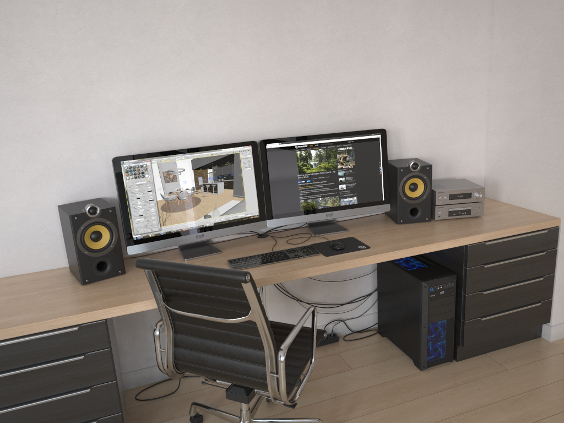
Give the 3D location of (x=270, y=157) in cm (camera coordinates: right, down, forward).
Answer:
(-6, -28, 254)

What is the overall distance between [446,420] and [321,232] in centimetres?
110

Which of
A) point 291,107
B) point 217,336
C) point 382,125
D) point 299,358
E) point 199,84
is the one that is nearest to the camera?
point 217,336

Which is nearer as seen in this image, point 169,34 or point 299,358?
point 299,358

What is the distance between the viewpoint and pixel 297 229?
2768 mm

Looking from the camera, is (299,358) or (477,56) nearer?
(299,358)

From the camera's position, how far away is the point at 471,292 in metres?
2.58

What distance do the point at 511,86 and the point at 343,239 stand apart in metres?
1.39

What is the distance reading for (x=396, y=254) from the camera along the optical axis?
2357 millimetres

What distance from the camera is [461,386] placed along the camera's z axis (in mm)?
2512

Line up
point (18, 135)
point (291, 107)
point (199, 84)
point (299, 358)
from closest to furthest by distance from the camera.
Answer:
point (299, 358) < point (18, 135) < point (199, 84) < point (291, 107)

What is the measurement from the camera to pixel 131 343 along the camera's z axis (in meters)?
2.63

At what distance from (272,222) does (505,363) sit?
4.92ft

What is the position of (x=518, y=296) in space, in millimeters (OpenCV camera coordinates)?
(1309, 472, 2709)

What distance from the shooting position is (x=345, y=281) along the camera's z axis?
3006 millimetres

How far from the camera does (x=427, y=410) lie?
2.36m

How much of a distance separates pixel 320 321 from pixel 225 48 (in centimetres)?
168

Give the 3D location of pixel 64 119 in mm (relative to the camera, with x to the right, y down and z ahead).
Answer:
(-1007, -425, 2264)

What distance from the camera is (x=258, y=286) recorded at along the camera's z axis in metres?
2.14

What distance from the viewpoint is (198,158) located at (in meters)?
2.39

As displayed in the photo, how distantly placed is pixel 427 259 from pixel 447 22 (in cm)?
138

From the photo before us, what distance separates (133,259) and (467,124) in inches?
84.5

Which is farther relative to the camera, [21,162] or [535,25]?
[535,25]
